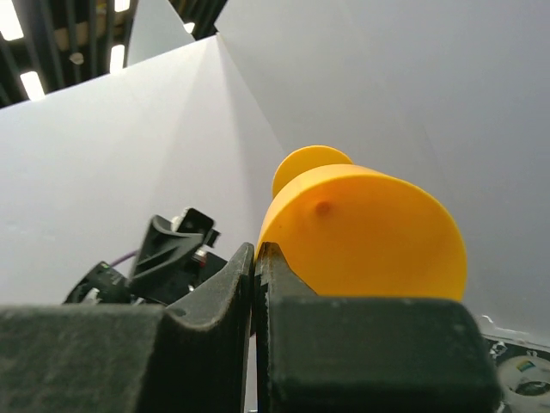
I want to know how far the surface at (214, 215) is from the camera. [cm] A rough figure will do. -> 87 cm
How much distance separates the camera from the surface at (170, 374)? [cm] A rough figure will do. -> 3 cm
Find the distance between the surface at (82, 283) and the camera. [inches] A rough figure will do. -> 14 in
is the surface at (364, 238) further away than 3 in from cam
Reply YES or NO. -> YES
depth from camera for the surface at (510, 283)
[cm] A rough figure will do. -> 66 cm
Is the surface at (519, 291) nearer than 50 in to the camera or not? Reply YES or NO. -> YES
